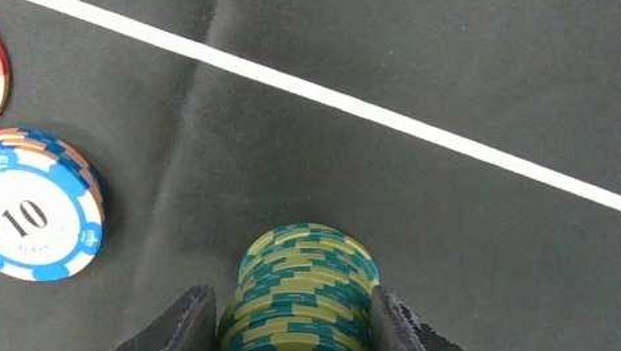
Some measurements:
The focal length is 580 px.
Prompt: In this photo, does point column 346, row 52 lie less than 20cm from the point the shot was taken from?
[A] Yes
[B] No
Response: A

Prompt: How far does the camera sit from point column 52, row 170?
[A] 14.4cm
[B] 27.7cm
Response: A

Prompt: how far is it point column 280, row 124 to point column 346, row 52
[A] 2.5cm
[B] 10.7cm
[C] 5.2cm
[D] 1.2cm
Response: A

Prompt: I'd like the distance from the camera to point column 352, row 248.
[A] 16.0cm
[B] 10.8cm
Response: A

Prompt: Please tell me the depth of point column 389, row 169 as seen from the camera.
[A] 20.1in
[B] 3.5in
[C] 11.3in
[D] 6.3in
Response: D

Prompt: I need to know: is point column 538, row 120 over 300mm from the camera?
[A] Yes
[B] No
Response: B

